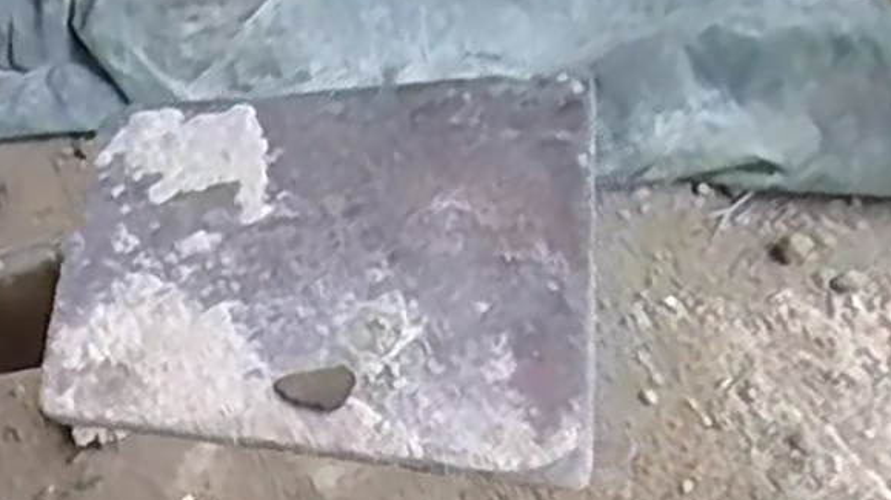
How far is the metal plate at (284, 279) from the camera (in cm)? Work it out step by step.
Opposite edges: (56, 283), (594, 283)
Actual size: about 15.3 cm
Size in the image = 594 - 56 = 538 px
Focal length: about 1180 px
Distance = focal length * actual size / size in the image = 1180 * 15.3 / 538 = 33.6 cm
